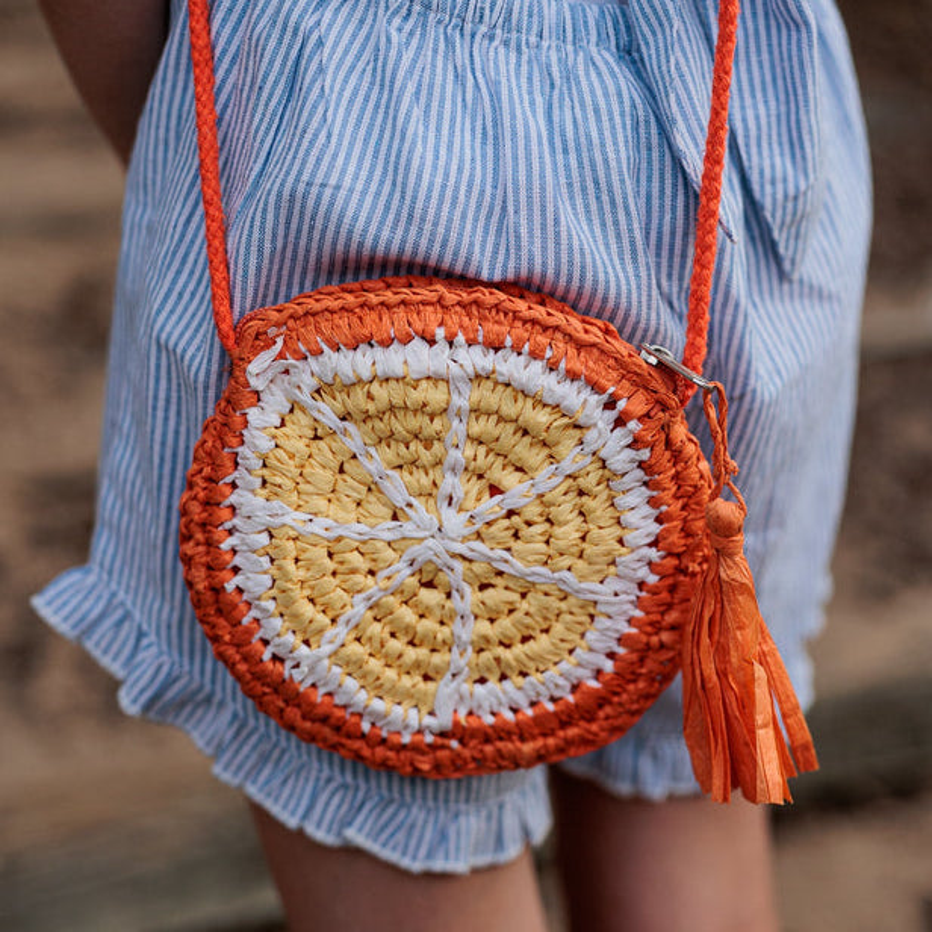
Q: Depth estimate for the metal clasp at x=674, y=365, please. (in mm)
A: It's 477 mm away.
Q: Please tell me the depth of the crocheted orange rim at x=445, y=524 as seen from the camera. (in mm)
A: That's 494 mm.
Q: Distance of point x=556, y=648 from the lens (mm)?
A: 508 mm.
Q: how far away is the orange raffia tassel at x=737, y=661 from the crocheted orange rim at x=445, y=524
(in mm)
A: Around 97 mm.
Q: Determine the distance from the metal clasp at x=674, y=365 to point x=133, y=524. (in mm)
A: Roughly 195 mm in a straight line.
